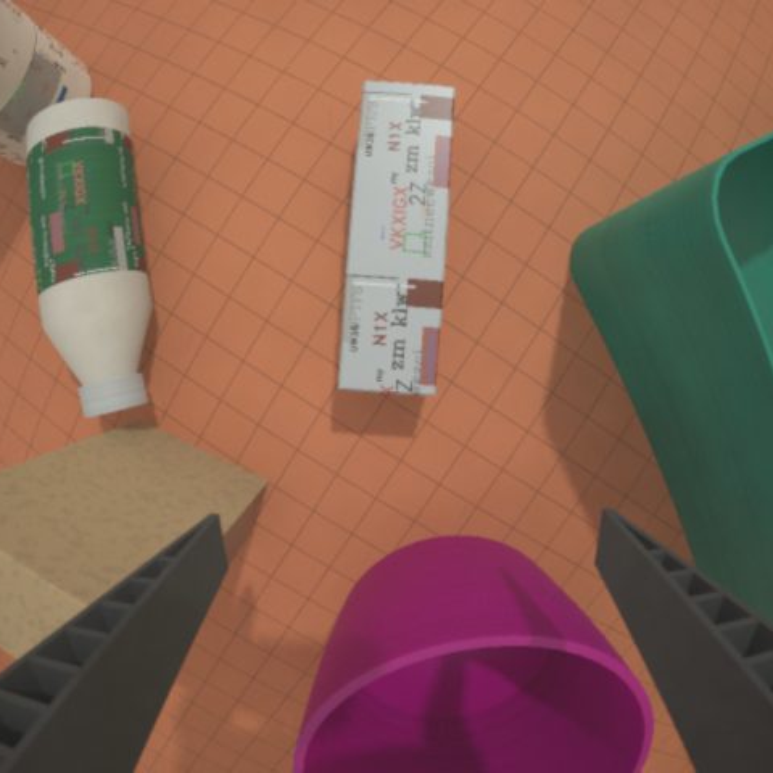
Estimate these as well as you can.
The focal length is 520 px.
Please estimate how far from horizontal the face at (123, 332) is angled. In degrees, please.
63 degrees.
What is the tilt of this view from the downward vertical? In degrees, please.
5 degrees.
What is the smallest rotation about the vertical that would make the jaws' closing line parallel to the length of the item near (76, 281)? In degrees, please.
79 degrees.
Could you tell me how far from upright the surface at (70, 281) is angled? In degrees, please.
80 degrees.
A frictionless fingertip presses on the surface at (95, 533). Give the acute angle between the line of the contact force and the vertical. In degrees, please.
90 degrees.
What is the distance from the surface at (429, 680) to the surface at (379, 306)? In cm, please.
19.2 centimeters.
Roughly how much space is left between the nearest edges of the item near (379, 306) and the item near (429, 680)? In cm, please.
6.7 centimeters.
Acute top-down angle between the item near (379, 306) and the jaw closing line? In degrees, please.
85 degrees.
